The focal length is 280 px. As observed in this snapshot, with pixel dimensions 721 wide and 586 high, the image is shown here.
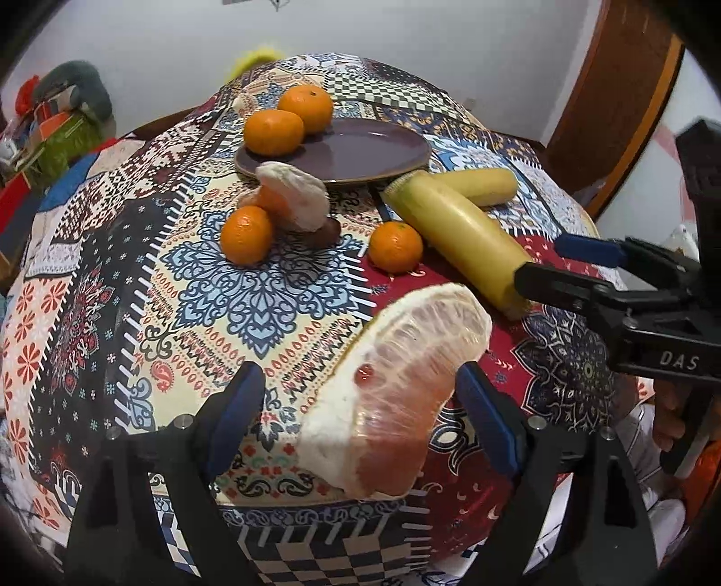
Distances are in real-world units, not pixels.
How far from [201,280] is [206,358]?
54 mm

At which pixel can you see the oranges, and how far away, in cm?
(272, 132), 21.8 cm

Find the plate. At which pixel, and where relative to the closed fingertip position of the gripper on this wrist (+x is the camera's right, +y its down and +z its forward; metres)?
(370, 153), offset (0.009, -0.175, 0.128)

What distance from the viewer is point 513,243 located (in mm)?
142

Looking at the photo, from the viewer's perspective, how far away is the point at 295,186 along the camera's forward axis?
110mm

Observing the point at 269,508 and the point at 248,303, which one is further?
the point at 248,303

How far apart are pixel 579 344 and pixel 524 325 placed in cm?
4.6

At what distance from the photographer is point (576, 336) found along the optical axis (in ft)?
0.463

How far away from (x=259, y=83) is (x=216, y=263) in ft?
1.366

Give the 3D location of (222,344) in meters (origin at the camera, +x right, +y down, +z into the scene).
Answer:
(-0.070, 0.027, 0.125)

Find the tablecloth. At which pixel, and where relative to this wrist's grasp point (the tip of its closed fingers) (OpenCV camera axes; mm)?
(253,288), offset (-62, -36, 20)

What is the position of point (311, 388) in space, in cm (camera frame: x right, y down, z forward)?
(-2.2, 4.4, 11.7)

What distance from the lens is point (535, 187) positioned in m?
0.287

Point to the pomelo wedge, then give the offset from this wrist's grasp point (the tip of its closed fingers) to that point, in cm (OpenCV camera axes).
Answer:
(397, 397), offset (1.4, 0.6, -3.0)

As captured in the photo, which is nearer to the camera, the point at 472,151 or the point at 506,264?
the point at 506,264

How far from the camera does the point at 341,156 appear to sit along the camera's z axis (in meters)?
0.251

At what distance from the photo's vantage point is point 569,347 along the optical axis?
0.445 feet

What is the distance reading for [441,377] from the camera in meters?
0.112

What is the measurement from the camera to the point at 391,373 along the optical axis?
105 mm

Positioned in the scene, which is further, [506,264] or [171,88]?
[171,88]

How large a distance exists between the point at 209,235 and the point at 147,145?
225 mm
